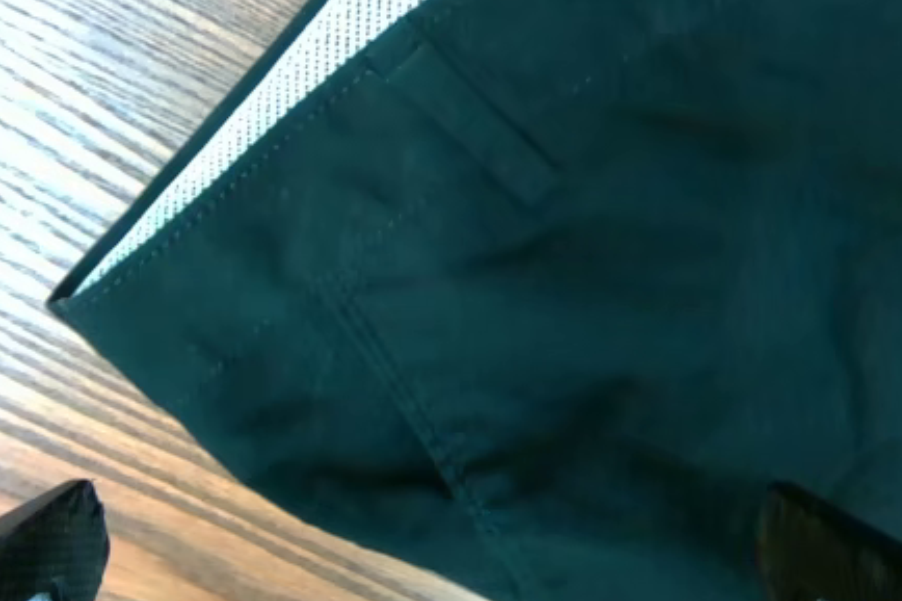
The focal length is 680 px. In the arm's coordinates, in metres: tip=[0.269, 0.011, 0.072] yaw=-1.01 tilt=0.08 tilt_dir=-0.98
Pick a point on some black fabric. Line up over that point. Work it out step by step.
Black fabric: pixel (645, 256)
Spot straight below the gripper: (404, 261)
Gap right in the image ≈ 0.064 m
Gap up in the image ≈ -0.001 m
Image right, in the arm's axes = (cos(yaw), sin(yaw)) = (cos(-1.01), sin(-1.01)) = (0.532, -0.847)
Image up, in the arm's axes = (-sin(yaw), cos(yaw)) = (0.847, 0.532)
Move = gap right × image right + gap up × image up = 0.064 × (0.532, -0.847) + (-0.001) × (0.847, 0.532) = (0.033, -0.055) m
New position = tip + move = (0.269, 0.011) + (0.033, -0.055) = (0.302, -0.044) m
Distance to move = √(0.033² + (-0.055)²) = 0.064 m
Lined up already (within 0.02 m)? 0.064 ≥ 0.02, so no
